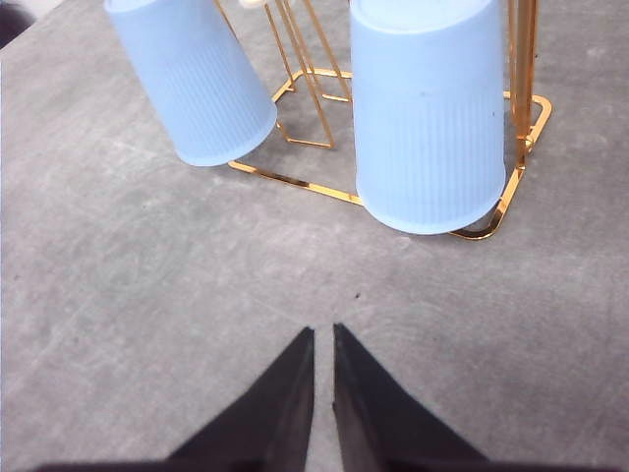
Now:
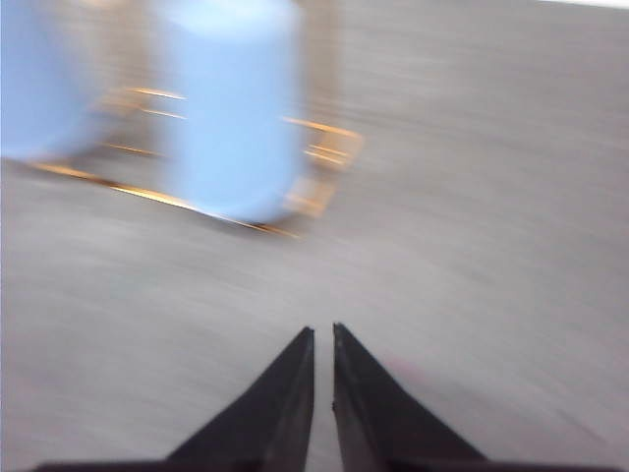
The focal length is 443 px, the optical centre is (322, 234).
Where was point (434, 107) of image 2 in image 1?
out of view
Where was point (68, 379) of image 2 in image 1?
hidden
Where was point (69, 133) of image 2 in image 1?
[263, 137]
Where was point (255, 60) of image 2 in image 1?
[486, 61]
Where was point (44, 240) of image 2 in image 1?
[247, 243]
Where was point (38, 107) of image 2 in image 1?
[236, 117]
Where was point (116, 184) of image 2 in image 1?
[305, 182]
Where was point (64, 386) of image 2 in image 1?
hidden
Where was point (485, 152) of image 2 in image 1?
out of view
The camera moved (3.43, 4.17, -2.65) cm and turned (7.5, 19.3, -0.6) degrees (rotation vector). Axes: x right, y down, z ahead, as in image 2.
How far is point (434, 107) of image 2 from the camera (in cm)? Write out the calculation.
In image 1: out of view, so can't triangulate
Estimated depth ≈ 40.5 cm
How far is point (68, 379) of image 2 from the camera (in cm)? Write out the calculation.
In image 1: hidden, so can't triangulate
Estimated depth ≈ 24.0 cm
